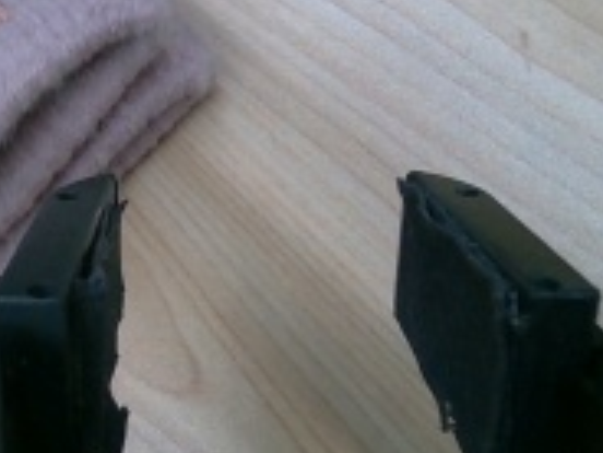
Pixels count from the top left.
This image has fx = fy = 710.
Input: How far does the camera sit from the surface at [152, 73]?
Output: Approximately 146 millimeters.
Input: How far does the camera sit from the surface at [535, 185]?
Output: Approximately 155 millimeters.
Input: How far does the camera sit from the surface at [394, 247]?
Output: Approximately 153 millimeters.
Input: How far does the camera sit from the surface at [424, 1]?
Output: Approximately 164 millimeters.
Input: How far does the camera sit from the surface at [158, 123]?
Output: Approximately 155 millimeters.
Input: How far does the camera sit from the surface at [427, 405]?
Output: Approximately 147 millimeters.
